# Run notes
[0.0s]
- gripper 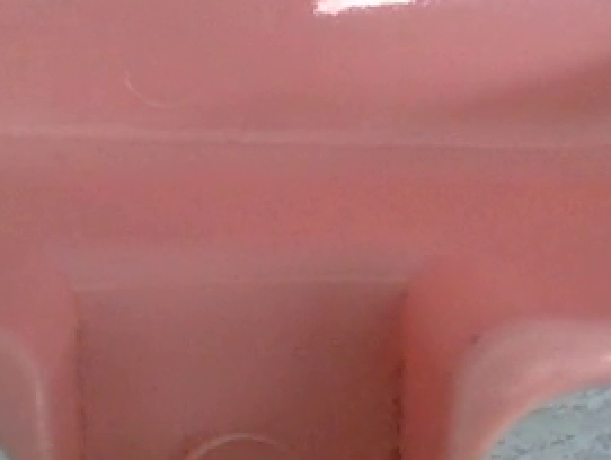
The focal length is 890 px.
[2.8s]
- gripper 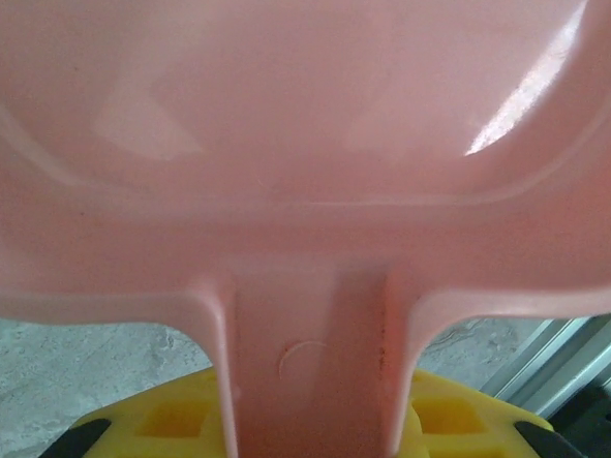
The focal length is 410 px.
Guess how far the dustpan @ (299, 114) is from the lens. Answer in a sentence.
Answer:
In camera coordinates, the dustpan @ (299, 114) has a depth of 8.0 cm.
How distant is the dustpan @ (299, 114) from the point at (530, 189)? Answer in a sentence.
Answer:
Measured point to point, the point at (530, 189) and the dustpan @ (299, 114) are 4.7 cm apart.
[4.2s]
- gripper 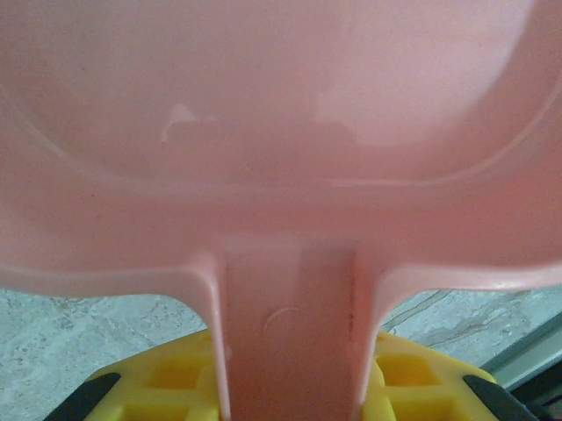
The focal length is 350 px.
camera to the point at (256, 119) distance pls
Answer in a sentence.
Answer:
Along the camera's viewing axis, the point at (256, 119) is 7.9 cm out.
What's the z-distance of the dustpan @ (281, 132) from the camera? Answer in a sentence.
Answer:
The dustpan @ (281, 132) has a depth from the camera of 8.0 cm.
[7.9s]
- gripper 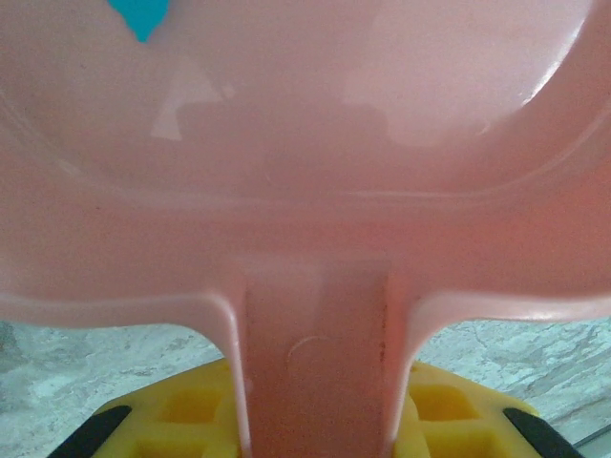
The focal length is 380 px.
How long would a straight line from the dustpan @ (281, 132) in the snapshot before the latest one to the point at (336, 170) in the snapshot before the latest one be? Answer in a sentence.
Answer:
The segment joining the dustpan @ (281, 132) in the snapshot before the latest one and the point at (336, 170) in the snapshot before the latest one has a length of 1.6 cm.
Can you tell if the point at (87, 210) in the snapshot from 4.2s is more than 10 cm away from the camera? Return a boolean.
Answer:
False
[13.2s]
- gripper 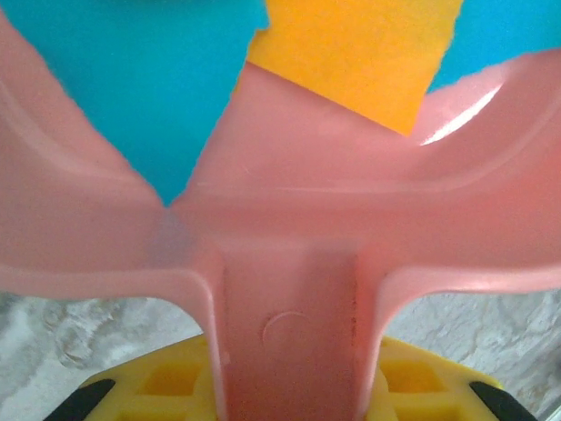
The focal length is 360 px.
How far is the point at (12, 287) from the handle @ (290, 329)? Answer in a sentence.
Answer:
distance from the point at (12, 287) to the handle @ (290, 329) is roughly 4.1 cm
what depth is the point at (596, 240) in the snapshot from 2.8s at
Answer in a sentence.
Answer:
By my estimate, the point at (596, 240) in the snapshot from 2.8s is 6.1 cm from the camera.
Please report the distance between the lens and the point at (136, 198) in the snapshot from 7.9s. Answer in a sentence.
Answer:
The camera is separated from the point at (136, 198) in the snapshot from 7.9s by 7.8 cm.
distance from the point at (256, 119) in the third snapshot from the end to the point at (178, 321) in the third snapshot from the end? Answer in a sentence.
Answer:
Between the point at (256, 119) in the third snapshot from the end and the point at (178, 321) in the third snapshot from the end, the distance is 10.3 cm.
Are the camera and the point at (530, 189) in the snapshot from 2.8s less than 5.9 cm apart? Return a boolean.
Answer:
False
